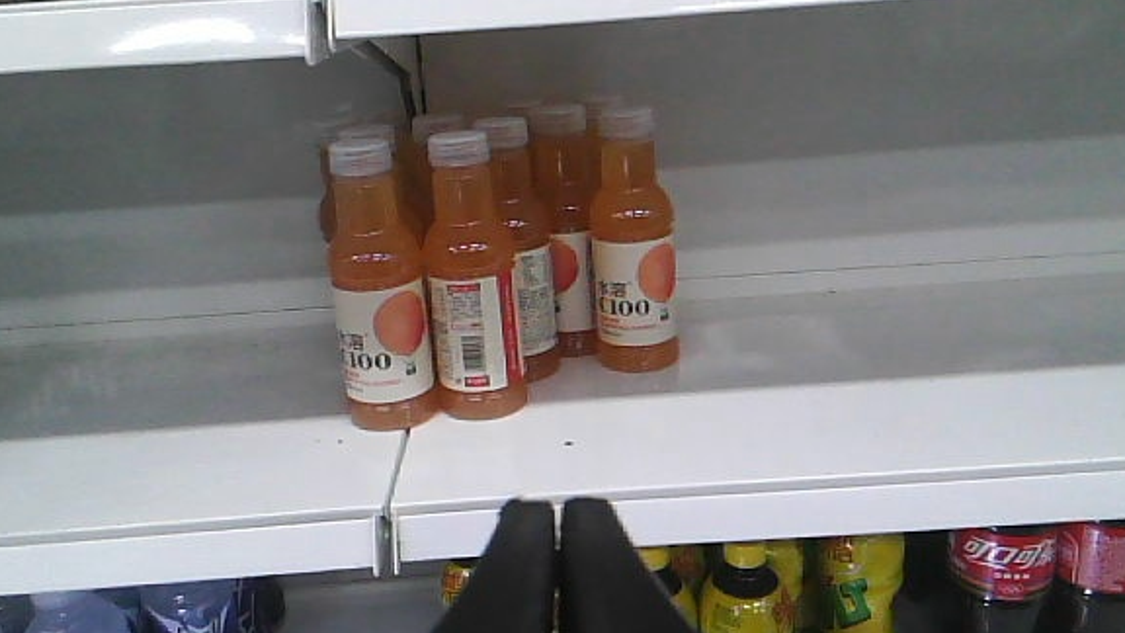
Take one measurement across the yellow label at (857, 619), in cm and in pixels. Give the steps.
Actual size ≈ 5.3 cm
Edge pixels: (823, 619), (891, 619)
Apparent size = 891 - 823 = 68 px
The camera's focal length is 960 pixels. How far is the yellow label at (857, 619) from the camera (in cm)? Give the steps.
Distance = focal length * actual size / apparent size = 960 * 5.3 / 68 = 74.8 cm
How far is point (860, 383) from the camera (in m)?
0.698
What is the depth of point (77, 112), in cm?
83.1
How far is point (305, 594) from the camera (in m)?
0.996
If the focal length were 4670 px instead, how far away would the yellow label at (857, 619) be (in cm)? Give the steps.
Distance = focal length * actual size / apparent size = 4670 * 5.3 / 68 = 364.0 cm
